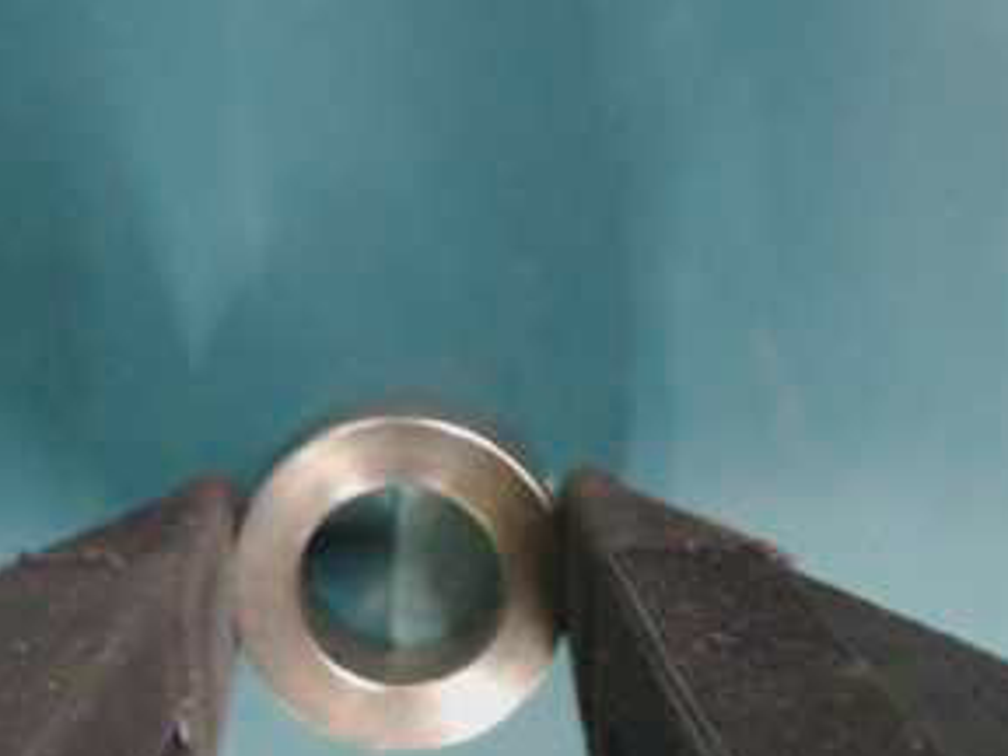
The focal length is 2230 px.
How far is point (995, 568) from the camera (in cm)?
16.6
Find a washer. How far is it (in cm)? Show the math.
Position in the image: (369, 694)
Opposite edges: (390, 410), (402, 746)
Size in pixels = sqrt((402 - 390)^2 + (746 - 410)^2) = 336 px
Actual size: about 2.4 cm
Distance = focal length * actual size / size in pixels = 2230 * 2.4 / 336 = 15.9 cm
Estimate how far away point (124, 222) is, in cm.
16.1
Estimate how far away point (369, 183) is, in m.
0.16
